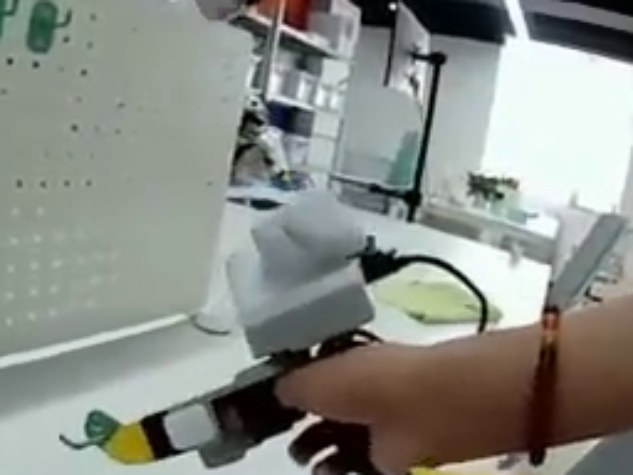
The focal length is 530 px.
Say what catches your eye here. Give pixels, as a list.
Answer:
- green hook (95,431)

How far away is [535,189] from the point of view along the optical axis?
215.90 inches

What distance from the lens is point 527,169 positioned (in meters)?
5.509

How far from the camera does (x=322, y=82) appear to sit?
15.335ft

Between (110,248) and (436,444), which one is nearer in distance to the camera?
(436,444)

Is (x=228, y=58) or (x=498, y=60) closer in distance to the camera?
(x=228, y=58)

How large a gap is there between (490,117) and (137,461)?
5977mm

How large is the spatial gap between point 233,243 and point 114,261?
1.978 feet

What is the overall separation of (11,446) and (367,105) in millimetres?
5692

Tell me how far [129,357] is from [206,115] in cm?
28.4

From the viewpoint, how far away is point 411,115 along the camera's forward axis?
5544 mm

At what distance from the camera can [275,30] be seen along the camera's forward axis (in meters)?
3.744

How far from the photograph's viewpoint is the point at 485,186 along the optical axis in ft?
13.100

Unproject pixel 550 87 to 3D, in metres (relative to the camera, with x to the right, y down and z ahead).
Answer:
(2.742, -1.640, 5.386)

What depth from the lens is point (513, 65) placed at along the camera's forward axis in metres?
5.535

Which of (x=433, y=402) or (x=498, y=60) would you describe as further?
(x=498, y=60)

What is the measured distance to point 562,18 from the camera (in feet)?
16.113

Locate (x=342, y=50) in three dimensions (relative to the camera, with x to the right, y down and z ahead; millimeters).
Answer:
(316, -1835, 4983)
